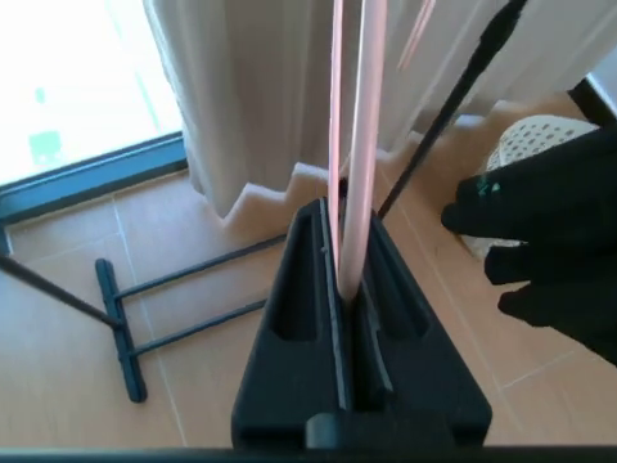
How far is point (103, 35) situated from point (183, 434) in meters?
0.939

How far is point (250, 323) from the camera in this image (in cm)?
113.8

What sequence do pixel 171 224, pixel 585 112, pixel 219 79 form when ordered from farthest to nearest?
pixel 585 112 → pixel 171 224 → pixel 219 79

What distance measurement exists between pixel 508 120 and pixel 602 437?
1010 millimetres

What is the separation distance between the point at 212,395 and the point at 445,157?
3.339 feet

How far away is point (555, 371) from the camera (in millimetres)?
1155

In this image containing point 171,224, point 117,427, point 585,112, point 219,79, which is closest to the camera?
point 219,79

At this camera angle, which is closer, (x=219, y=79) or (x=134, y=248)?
(x=219, y=79)

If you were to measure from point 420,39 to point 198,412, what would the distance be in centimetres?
103.4

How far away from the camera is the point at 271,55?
2.510 feet

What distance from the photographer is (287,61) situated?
0.797 m

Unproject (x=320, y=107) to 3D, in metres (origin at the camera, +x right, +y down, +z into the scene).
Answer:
(0.030, -0.306, 1.032)

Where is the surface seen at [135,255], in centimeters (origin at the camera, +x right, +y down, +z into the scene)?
(-48.7, 6.7, 117.4)

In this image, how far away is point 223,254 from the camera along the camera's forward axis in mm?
1200

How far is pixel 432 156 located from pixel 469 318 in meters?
0.535

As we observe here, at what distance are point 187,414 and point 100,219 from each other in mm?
600

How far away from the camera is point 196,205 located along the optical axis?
1251 millimetres

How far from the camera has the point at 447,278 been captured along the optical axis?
4.044ft

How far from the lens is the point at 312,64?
0.910m

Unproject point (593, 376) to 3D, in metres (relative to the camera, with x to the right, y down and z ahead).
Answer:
(0.790, 0.402, 1.157)

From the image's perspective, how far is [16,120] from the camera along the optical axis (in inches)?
38.75

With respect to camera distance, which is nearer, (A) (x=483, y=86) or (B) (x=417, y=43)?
(B) (x=417, y=43)
